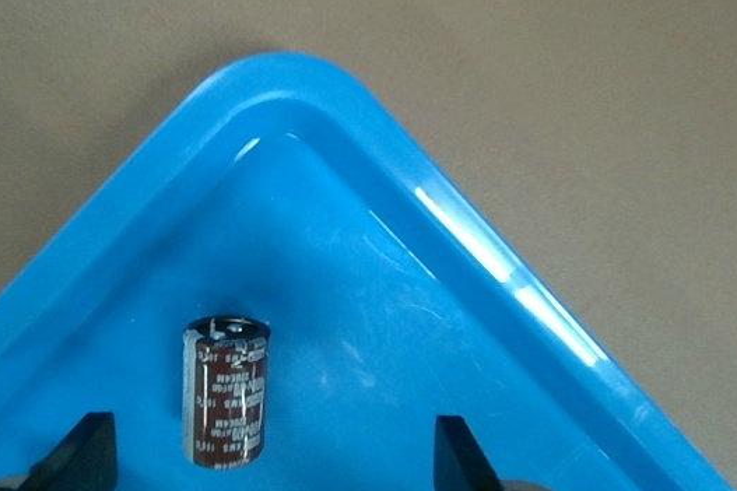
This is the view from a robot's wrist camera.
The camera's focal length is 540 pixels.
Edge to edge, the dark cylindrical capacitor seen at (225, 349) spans 2.7 centimetres.
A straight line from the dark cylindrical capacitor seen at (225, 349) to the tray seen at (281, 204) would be 5.5 centimetres long.
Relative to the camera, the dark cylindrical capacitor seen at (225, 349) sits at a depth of 17.7 centimetres.
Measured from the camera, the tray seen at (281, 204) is 19.7 centimetres away.
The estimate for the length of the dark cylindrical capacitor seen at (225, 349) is 5.1 centimetres.
